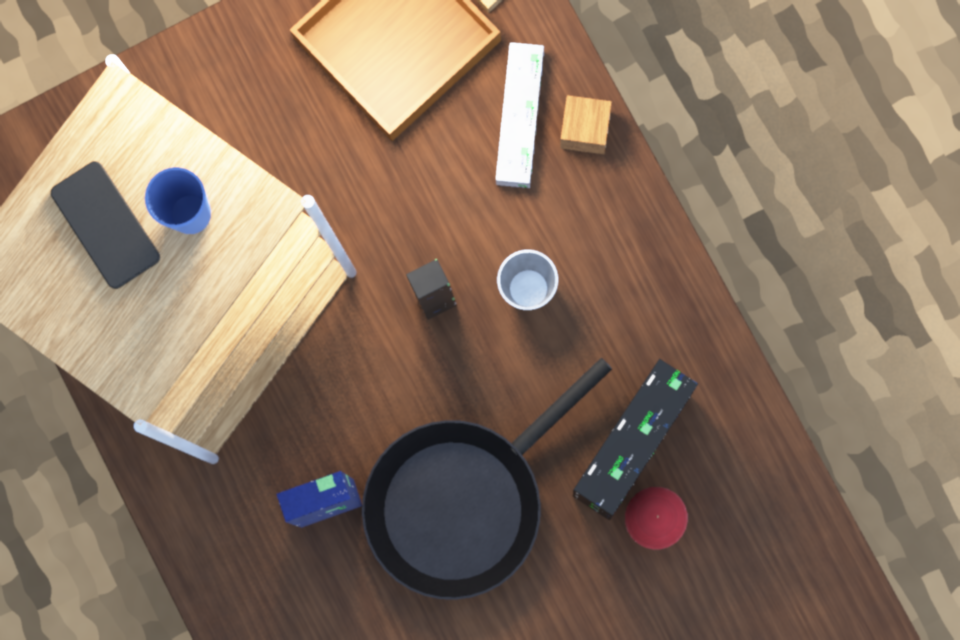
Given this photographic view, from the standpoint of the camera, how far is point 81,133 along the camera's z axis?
250.4 cm

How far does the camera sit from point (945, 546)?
3.670 m

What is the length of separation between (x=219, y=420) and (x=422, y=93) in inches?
21.04

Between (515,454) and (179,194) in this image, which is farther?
(515,454)

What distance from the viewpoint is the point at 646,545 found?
2881mm

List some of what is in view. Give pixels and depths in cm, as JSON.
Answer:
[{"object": "cup", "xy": [527, 279], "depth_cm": 298.5}]

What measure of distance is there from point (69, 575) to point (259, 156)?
1039 mm

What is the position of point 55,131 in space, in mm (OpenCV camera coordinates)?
(-595, -264, 3042)

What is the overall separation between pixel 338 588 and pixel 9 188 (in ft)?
2.380

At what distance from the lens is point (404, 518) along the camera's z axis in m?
2.947

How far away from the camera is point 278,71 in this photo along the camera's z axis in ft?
9.978

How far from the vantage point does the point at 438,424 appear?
2.923 meters

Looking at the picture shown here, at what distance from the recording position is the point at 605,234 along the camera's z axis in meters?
2.993

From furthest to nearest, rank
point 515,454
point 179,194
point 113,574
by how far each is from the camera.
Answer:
point 113,574 > point 515,454 > point 179,194

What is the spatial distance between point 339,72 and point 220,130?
0.185 meters

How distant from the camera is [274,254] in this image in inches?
104.32

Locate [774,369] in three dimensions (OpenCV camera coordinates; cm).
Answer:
(50.5, 8.5, 372.1)

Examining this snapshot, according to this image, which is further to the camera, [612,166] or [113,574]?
[113,574]
